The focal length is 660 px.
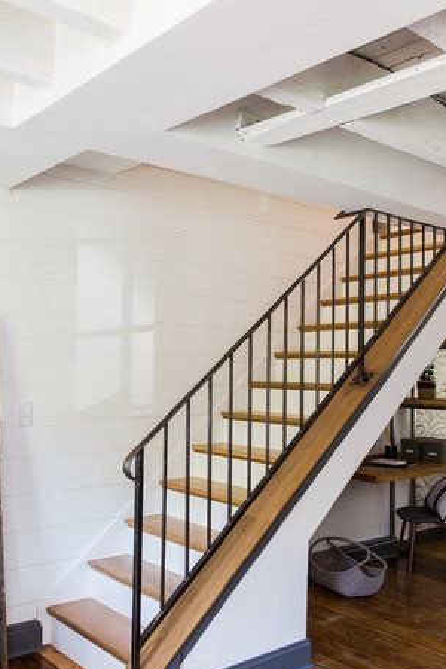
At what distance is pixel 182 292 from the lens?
3.85 m

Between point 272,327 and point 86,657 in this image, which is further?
point 272,327

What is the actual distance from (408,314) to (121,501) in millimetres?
1869

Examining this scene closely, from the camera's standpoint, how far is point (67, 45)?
202 cm

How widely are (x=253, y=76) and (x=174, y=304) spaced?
2.10 m

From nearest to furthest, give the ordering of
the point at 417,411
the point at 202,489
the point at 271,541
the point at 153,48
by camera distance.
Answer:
the point at 153,48, the point at 271,541, the point at 202,489, the point at 417,411

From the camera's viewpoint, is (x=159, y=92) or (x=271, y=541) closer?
(x=159, y=92)

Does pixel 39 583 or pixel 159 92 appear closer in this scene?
pixel 159 92

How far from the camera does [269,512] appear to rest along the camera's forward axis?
2.91 m

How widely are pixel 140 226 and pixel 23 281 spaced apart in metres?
0.76

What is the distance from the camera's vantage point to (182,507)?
360cm

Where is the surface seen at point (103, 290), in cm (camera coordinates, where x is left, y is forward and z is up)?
(64, 353, 23)

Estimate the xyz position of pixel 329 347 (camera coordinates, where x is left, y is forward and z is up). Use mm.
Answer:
(-666, 4121, -81)

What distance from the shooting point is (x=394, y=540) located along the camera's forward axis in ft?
16.7

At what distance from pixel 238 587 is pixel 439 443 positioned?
8.62ft

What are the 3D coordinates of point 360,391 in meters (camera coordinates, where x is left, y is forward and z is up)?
(-0.69, 3.29, -0.29)

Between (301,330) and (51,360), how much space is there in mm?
1540

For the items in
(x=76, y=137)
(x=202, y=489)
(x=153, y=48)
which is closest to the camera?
(x=153, y=48)

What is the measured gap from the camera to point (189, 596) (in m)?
2.74

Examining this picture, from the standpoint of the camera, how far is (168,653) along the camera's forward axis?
2.52 metres

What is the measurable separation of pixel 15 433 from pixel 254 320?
1.69 m

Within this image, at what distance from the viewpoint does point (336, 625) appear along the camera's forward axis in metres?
3.53

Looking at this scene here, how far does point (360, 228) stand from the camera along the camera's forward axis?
3368 mm
